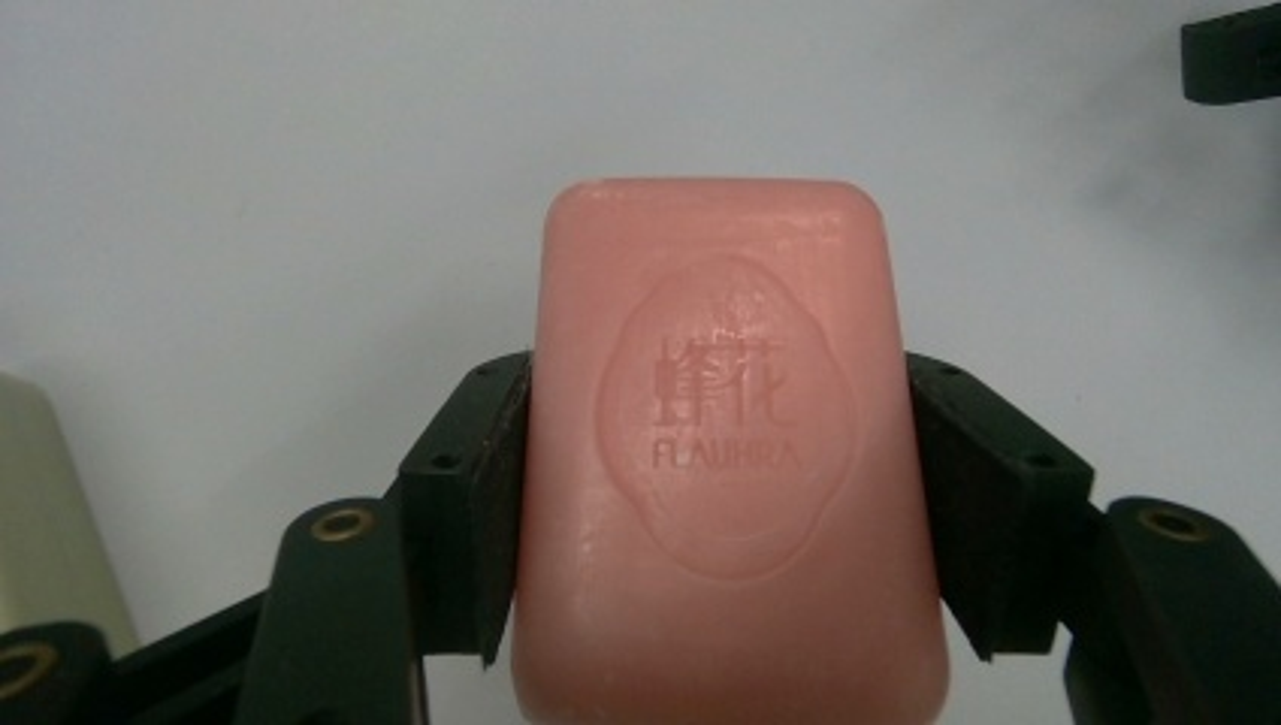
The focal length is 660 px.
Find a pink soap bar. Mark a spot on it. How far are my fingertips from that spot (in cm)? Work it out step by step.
Where the fingertips would meet: at (696, 406), depth: about 11.4 cm
Pink soap bar: at (726, 590), depth: about 6.9 cm
Forward = object depth - fingertip depth = 6.9 - 11.4 = -4.5 cm
Right of the fingertips: about -0.1 cm
Down from the fingertips: about 1.6 cm
Distance = sqrt(forward^2 + right^2 + down^2) = sqrt((-4.5)^2 + (-0.1)^2 + 1.6^2) = 4.8 cm
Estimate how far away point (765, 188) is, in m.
0.083
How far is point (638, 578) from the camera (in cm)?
6.9
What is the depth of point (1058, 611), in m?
0.068
